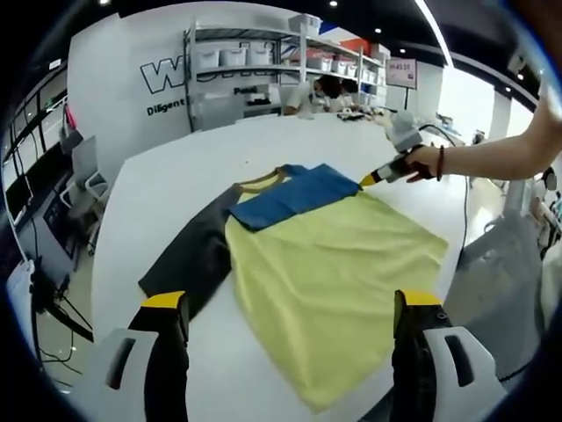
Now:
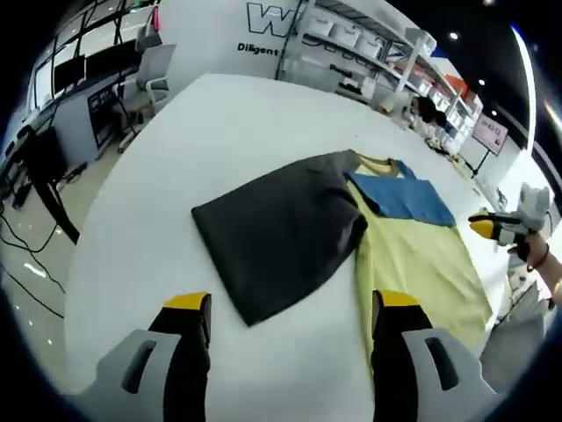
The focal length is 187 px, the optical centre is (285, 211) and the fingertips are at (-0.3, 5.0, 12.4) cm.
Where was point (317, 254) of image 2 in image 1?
[205, 285]
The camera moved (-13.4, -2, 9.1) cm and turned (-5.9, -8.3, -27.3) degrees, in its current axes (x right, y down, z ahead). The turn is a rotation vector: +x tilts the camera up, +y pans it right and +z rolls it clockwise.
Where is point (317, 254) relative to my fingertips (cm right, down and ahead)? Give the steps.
In image 1: (205, 285)
Lens distortion: too large to triangulate
Estimated depth ~ 15.7 cm
Right of the camera = (x - centre x) * depth / focal length = (317 - 285) * 15.7 / 187 = 2.7 cm
Down from the camera = (y - centre y) * depth / focal length = (254 - 211) * 15.7 / 187 = 3.6 cm
From the fingertips = (right, down, depth) - fingertips = (2.7, 3.6, 15.7) - (-0.3, 5.0, 12.4) = (3.0, -1.4, 3.3) cm
If I closed now, would that point be between the fingertips? no
